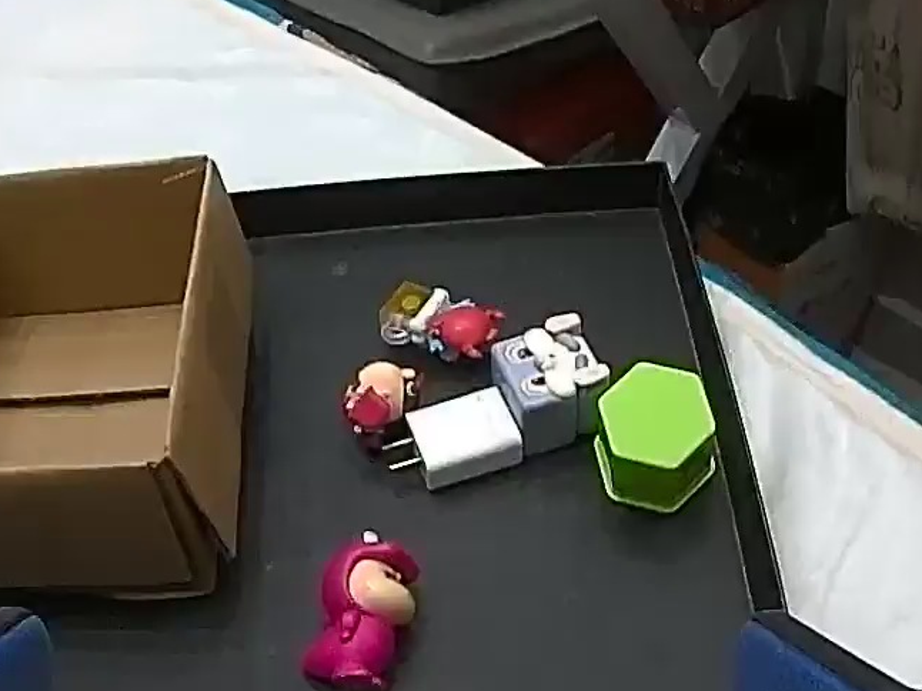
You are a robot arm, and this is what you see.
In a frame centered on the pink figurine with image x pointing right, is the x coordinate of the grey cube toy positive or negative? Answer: Positive.
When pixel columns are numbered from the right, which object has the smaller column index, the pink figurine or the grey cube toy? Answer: The grey cube toy.
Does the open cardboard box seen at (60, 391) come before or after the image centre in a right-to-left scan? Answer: After.
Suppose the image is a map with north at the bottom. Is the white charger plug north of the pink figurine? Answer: No.
